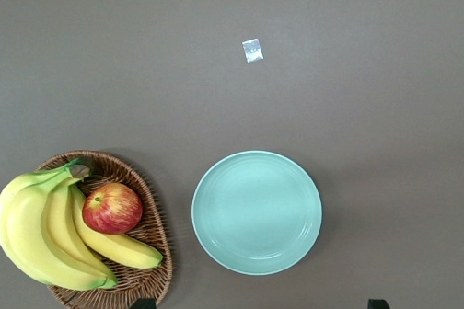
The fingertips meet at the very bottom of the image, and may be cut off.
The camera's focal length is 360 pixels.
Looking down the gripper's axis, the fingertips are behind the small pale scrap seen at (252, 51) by 37.6 centimeters.
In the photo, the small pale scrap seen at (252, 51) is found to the left of the gripper.
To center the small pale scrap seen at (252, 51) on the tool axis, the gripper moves 3.8 centimeters left and 20.6 centimeters up.
